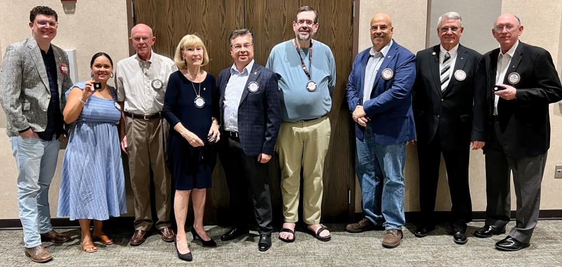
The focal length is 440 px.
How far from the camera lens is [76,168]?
310 cm

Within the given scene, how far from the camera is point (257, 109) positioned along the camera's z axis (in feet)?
10.0

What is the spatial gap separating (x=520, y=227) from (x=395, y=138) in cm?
111

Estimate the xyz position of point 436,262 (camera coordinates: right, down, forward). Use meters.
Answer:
(1.06, 0.88, 3.00)

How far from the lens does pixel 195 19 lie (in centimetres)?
350

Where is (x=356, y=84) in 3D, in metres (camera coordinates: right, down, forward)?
(0.58, -0.38, 3.39)

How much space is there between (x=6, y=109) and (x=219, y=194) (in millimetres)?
1687

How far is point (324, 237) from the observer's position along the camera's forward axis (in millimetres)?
3388

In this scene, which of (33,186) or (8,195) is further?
(8,195)

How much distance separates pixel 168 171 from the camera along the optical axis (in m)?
3.40

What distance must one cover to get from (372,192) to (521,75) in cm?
137

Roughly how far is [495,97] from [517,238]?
103 centimetres

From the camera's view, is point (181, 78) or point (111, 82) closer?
point (181, 78)

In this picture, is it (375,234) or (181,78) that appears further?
(375,234)

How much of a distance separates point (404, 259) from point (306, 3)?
2080 mm

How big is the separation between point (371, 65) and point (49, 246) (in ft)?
9.14

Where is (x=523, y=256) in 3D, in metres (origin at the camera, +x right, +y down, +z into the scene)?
(1.71, 0.87, 3.10)

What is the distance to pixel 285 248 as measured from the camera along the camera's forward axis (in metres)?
3.25

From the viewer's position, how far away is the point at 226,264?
9.77 feet

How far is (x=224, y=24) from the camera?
11.5 ft

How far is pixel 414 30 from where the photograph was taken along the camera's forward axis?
3.58m
